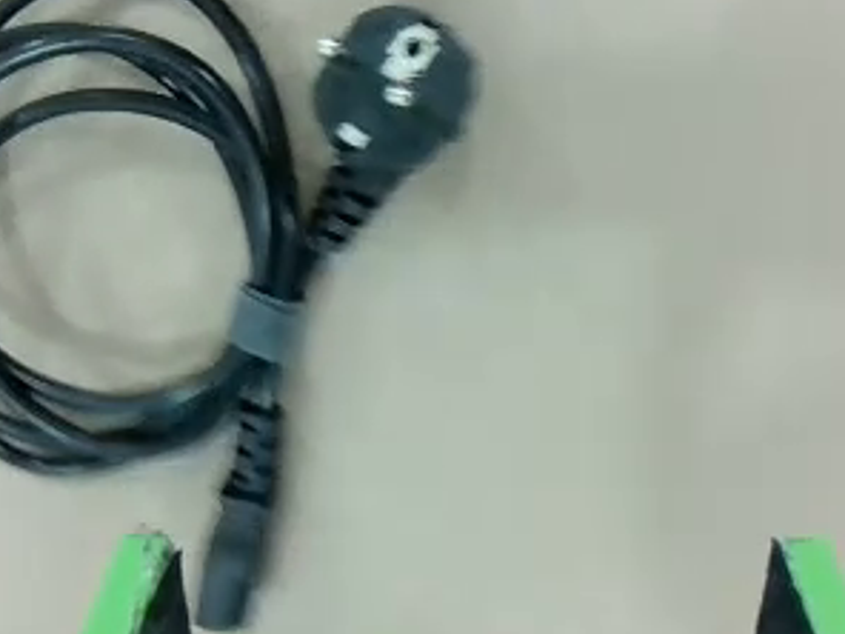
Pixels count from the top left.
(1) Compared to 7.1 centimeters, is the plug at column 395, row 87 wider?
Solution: No
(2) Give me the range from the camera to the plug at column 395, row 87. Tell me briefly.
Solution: 22.0 centimeters, roughly.
